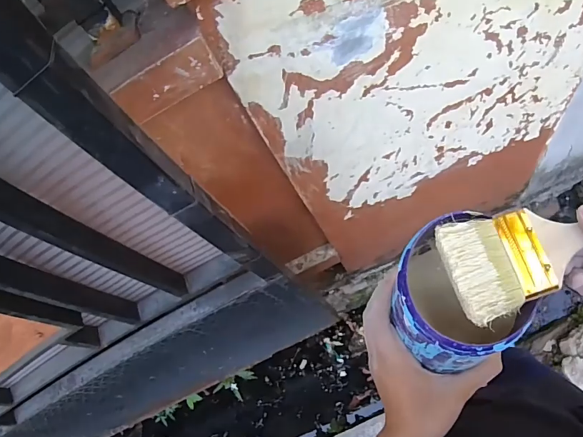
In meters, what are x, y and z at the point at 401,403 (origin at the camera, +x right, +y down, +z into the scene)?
(0.091, 0.158, 0.345)

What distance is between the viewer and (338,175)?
2.762ft

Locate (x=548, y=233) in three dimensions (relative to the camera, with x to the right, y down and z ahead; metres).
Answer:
(0.182, 0.006, 0.277)

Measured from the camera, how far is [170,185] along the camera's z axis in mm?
426

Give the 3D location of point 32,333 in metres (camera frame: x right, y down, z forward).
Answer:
(-0.410, 0.144, 0.574)

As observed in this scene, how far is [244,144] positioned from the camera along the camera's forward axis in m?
0.673

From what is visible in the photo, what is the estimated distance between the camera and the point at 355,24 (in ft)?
1.668

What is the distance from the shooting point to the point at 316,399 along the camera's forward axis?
1.633 m

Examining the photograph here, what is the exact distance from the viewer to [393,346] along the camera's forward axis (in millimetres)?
341

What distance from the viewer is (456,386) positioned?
33.7 cm

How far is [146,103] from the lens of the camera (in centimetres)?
48.0

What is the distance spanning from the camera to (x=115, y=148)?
0.345m
